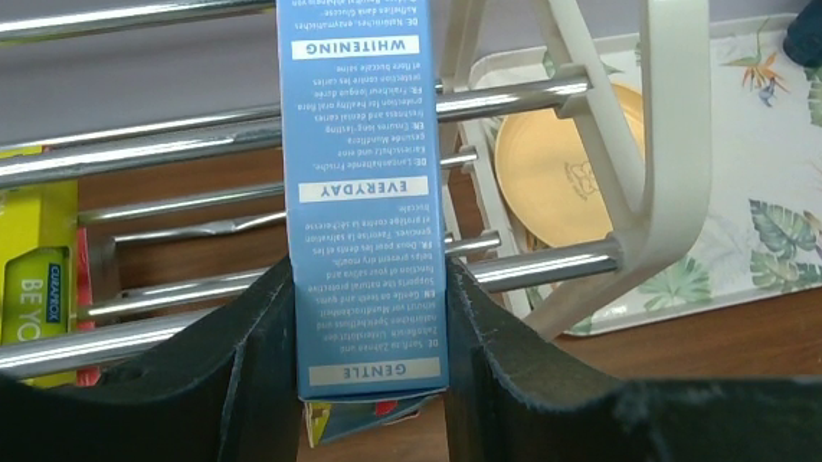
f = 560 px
left or right from the jaws to the yellow carton @ (22, 259) = left
TCP approach offset of the yellow carton @ (22, 259) (millimeters) = 76
the blue carton @ (362, 159) depth (from camera) (millimeters) = 118
